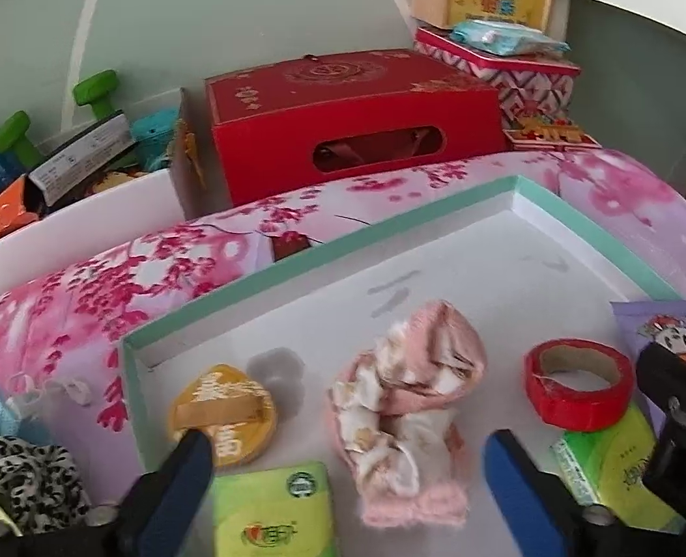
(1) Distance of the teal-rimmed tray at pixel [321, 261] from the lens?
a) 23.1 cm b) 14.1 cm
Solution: a)
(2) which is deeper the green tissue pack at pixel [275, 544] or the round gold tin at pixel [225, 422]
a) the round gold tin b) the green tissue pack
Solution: a)
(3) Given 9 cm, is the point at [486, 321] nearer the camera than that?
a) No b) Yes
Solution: a)
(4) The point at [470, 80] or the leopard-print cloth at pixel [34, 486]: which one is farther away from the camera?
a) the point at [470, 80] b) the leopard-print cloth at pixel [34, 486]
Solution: a)
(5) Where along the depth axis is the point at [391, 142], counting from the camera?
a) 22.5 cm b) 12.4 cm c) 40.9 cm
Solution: c)
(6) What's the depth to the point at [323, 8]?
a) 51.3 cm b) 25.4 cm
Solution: a)
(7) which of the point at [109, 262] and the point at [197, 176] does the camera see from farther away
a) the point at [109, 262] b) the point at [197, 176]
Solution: b)
